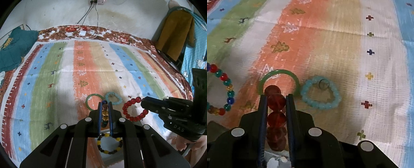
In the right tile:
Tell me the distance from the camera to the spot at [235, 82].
About 307 millimeters.
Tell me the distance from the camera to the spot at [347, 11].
About 410 millimeters.
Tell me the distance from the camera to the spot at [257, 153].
About 70 millimeters.
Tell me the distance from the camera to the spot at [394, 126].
About 244 millimeters.
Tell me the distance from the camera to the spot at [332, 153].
About 72 millimeters.
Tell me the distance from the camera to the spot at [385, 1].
About 425 millimeters.
